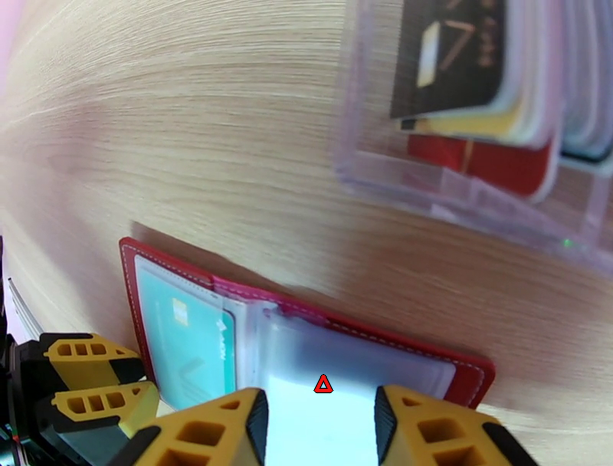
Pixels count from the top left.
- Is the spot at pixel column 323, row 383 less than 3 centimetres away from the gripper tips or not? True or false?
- True.
